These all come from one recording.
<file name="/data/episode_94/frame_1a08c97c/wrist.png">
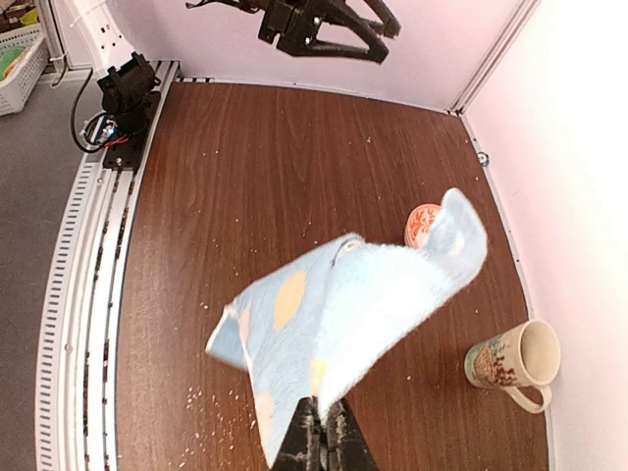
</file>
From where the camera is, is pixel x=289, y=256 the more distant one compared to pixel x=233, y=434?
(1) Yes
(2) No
(1)

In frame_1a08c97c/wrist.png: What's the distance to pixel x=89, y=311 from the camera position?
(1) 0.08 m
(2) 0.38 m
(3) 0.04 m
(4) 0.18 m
(2)

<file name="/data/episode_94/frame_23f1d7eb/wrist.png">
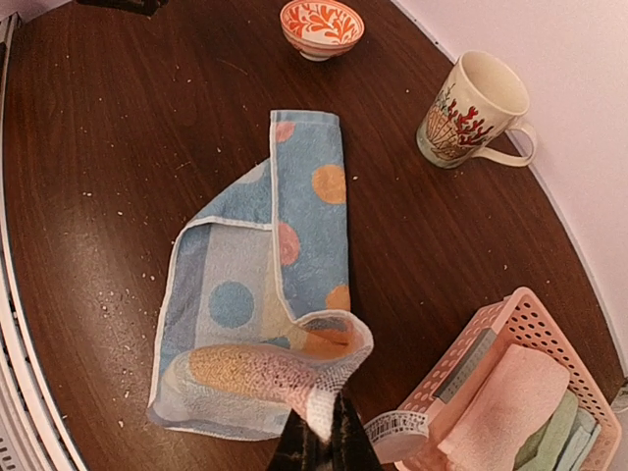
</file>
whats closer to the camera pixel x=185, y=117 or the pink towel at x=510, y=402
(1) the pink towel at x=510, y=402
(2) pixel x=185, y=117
(1)

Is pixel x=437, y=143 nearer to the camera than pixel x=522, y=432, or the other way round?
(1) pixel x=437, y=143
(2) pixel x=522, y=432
(2)

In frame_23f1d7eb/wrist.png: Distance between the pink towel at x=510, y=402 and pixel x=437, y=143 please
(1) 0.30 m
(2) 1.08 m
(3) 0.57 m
(1)

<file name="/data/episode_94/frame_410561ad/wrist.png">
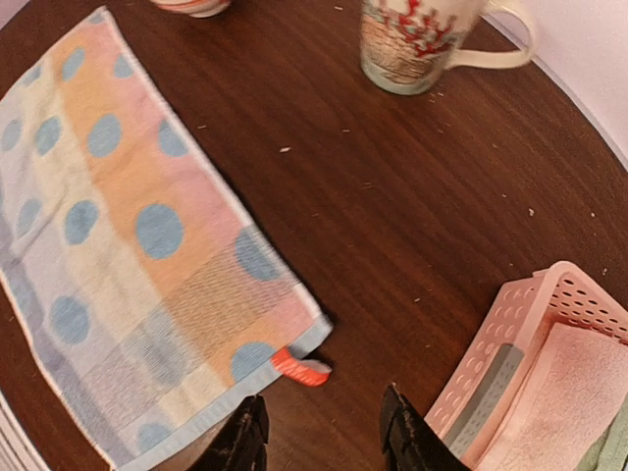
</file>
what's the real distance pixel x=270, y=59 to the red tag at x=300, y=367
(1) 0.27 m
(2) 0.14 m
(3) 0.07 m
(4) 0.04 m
(1)

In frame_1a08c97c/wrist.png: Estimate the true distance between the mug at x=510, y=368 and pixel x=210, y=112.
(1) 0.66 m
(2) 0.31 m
(1)

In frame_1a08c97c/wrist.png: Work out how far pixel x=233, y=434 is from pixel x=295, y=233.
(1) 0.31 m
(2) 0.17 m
(1)

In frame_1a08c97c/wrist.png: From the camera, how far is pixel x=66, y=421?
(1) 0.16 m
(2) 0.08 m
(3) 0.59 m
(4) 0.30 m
(4)

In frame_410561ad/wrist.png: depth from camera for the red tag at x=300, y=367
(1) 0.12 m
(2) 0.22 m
(2)

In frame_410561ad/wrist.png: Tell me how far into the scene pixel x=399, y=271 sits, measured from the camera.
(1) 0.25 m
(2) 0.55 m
(1)

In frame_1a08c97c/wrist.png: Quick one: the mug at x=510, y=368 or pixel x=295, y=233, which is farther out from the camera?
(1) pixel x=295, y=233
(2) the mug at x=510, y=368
(1)

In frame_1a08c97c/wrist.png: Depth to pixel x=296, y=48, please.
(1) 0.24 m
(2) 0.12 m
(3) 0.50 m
(1)

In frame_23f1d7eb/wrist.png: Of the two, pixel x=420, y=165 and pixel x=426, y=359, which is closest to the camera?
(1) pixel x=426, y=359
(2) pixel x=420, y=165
(1)

